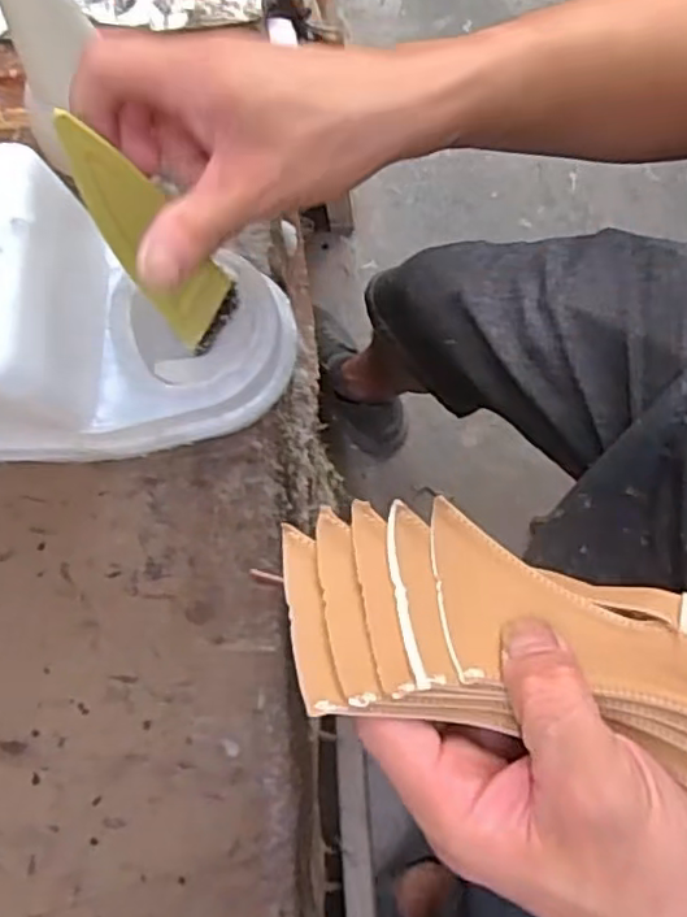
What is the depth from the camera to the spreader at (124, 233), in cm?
32.0
